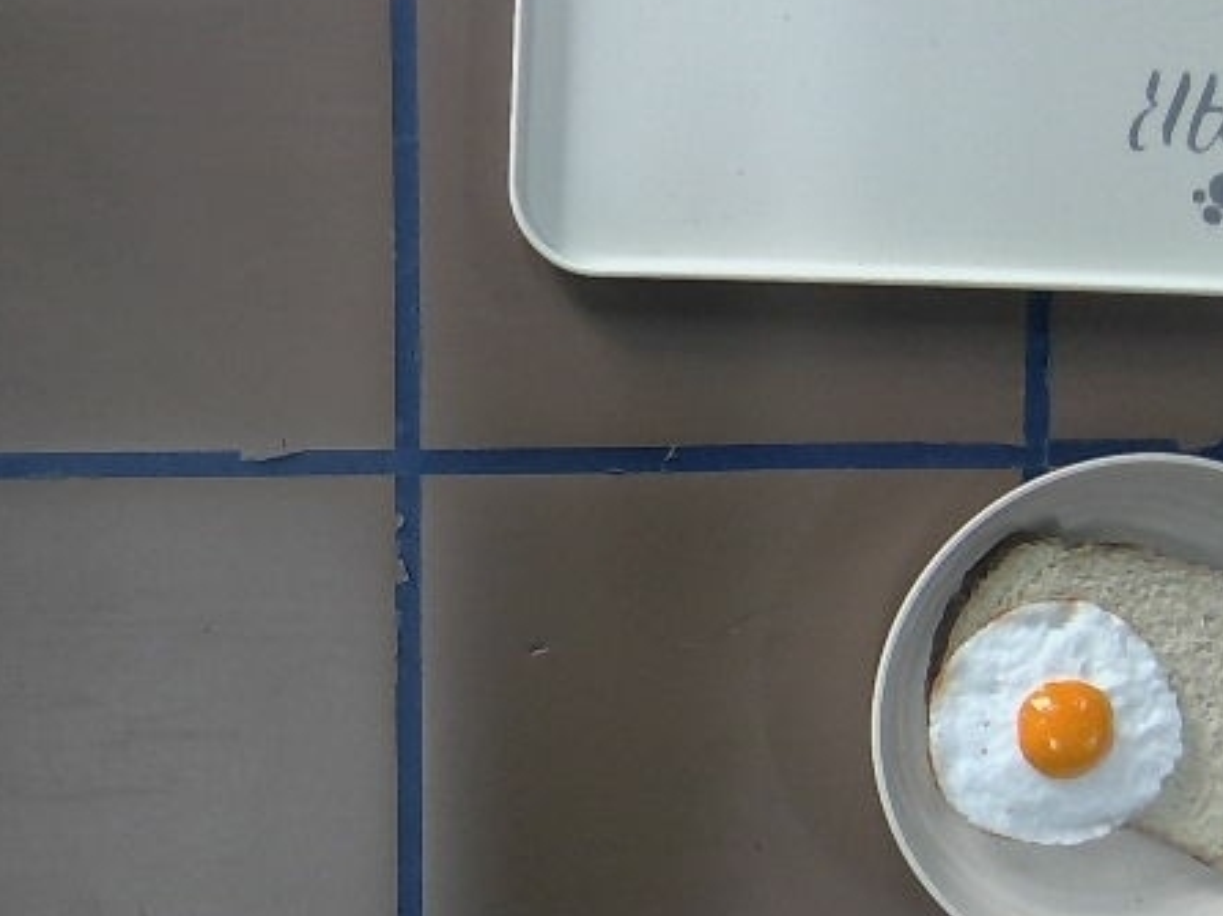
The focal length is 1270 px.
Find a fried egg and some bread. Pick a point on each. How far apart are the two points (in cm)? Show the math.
Fried egg: at (1057, 714), depth ≈ 46.5 cm
Bread: at (1221, 632), depth ≈ 47.6 cm
Offset in the image plane ≈ 7.4 cm
Depth offset = 47.6 - 46.5 = 1.1 cm
Straight-line distance = √(offset in the image plane² + depth offset²) = √(7.4² + 1.1²) = 7.5 cm
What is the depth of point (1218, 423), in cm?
49.1
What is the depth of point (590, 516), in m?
0.495
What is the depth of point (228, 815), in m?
0.505
